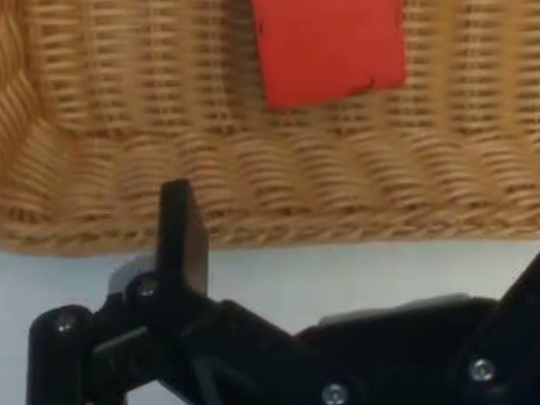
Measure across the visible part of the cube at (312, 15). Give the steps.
Actual span ≈ 5.0 cm
Edges: (255, 25), (400, 2)
Span in pixels = √((400 − 255)² + (25 − 2)²) = 147 px
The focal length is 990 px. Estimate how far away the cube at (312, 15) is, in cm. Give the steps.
Depth = focal length × actual span ÷ span in pixels = 990 × 5.0 ÷ 147 = 33.7 cm
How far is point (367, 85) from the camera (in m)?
0.35
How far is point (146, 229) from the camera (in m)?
0.37
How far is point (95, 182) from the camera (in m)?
0.39
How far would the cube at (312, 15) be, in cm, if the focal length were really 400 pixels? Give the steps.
Depth = focal length × actual span ÷ span in pixels = 400 × 5.0 ÷ 147 = 13.6 cm
